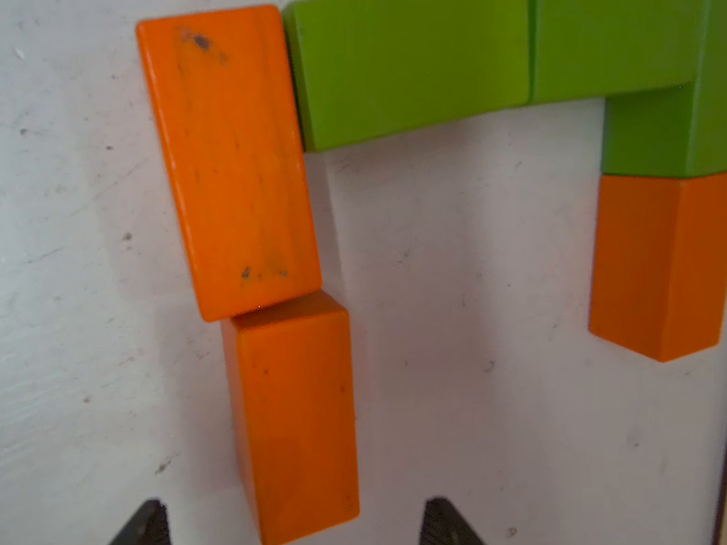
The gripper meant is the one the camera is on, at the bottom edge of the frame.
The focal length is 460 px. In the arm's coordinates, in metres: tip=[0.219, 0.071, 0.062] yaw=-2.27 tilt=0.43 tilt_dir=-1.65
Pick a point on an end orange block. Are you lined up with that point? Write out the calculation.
End orange block: pixel (293, 416)
Going straight down, the gripper lands at: (271, 455)
Gap right in the picture ~ 0.005 m
Gap up in the picture ~ 0.009 m
Picture right, in the arm's axes = (cos(yaw), sin(yaw)) = (cos(-2.27), sin(-2.27)) = (-0.644, -0.765)
Picture up, in the arm's axes = (-sin(yaw), cos(yaw)) = (0.765, -0.644)
Move = gap right * picture right + gap up * picture up = 0.005 * (-0.644, -0.765) + 0.009 * (0.765, -0.644) = (0.004, -0.010) m
New position = tip + move = (0.219, 0.071) + (0.004, -0.010) = (0.223, 0.061) m
Length of the move = sqrt(0.004**2 + (-0.010)**2) = 0.011 m
Lined up (within 0.02 m)? 0.011 < 0.02, so yes
